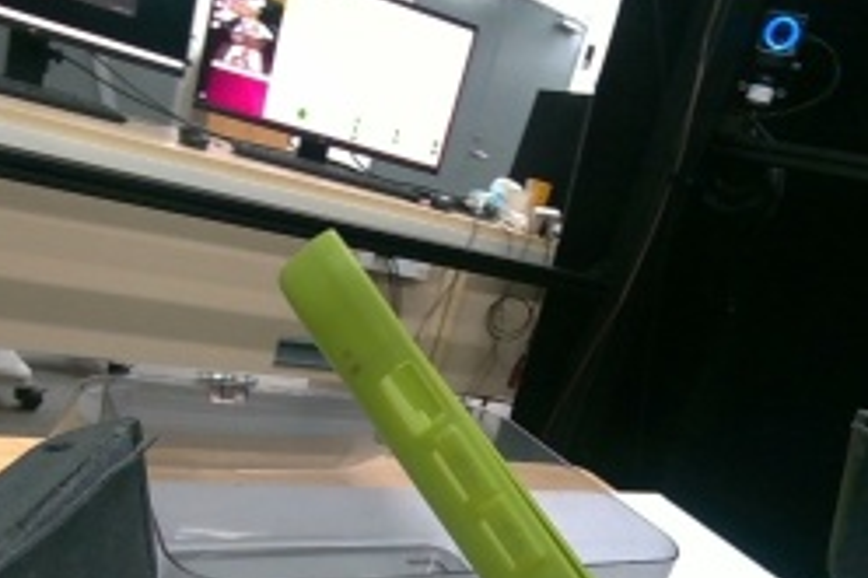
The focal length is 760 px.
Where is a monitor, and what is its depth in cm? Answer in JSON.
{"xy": [334, 61], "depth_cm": 174.9}
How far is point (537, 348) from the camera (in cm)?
157.5
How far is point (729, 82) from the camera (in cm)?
140.3
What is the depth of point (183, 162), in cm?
134.3
